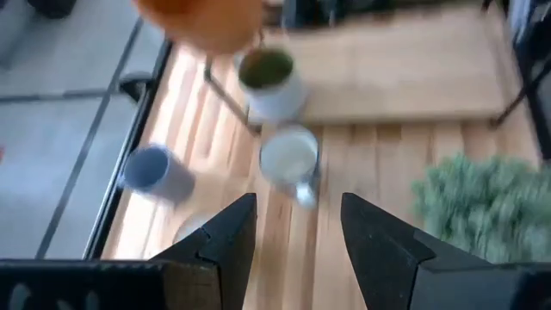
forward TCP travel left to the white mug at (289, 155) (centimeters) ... 30
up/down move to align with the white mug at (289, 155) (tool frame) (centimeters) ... 9 down
